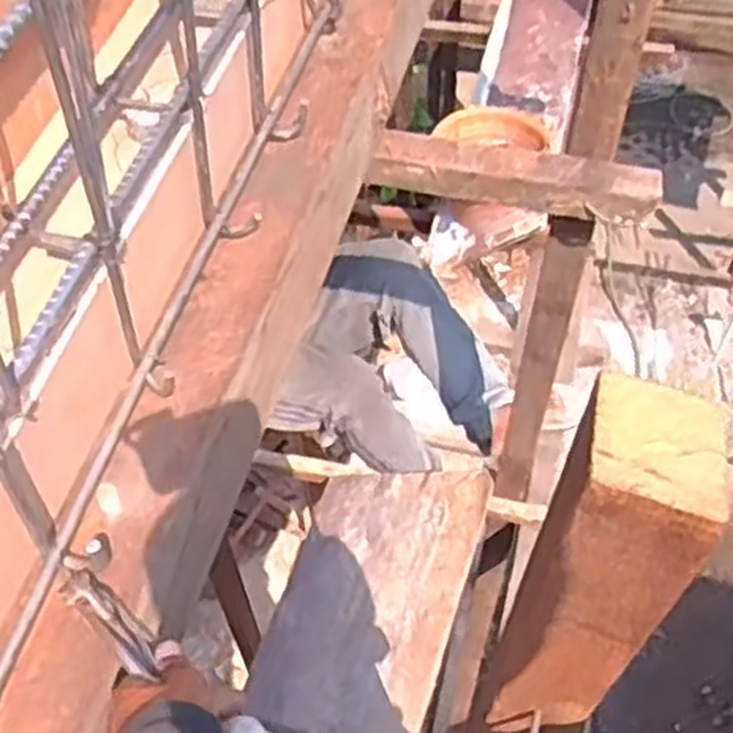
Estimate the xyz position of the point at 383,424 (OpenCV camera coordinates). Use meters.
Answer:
(0.030, 0.103, 1.622)

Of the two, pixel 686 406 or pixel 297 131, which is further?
pixel 297 131

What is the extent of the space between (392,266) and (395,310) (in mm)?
79

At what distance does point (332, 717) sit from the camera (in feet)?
4.519

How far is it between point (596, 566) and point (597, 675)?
10.9 centimetres

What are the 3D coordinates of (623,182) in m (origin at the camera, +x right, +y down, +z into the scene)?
(0.281, -0.199, 1.028)

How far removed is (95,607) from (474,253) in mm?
1463

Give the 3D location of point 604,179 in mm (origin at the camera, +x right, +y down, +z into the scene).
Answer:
(262, -204, 1037)

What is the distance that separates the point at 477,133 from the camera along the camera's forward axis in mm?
1891

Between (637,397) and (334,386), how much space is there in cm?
121.1

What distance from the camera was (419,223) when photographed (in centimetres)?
202.4

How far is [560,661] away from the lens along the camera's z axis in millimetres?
432

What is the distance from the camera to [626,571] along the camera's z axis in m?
0.348

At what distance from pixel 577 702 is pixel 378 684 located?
0.975 meters

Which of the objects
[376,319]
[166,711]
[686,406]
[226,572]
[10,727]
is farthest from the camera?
[226,572]

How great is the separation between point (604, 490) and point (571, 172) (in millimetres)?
780

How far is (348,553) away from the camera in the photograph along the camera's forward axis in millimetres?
1525

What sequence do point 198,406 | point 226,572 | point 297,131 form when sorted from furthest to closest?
point 226,572
point 297,131
point 198,406

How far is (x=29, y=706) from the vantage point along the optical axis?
1.830 ft

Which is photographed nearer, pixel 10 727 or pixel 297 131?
pixel 10 727

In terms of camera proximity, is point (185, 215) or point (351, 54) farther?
point (351, 54)

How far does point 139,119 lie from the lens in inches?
28.89

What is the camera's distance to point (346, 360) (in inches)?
61.84
